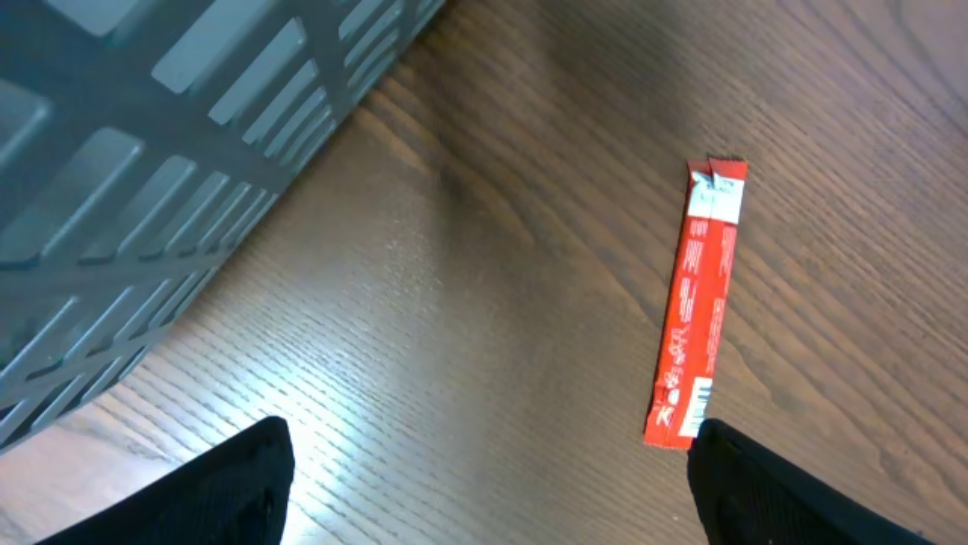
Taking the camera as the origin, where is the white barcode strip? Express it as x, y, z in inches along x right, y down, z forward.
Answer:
4.5, 2.3, 10.2
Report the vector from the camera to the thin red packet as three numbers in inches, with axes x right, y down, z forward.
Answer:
4.9, -2.1, 10.4
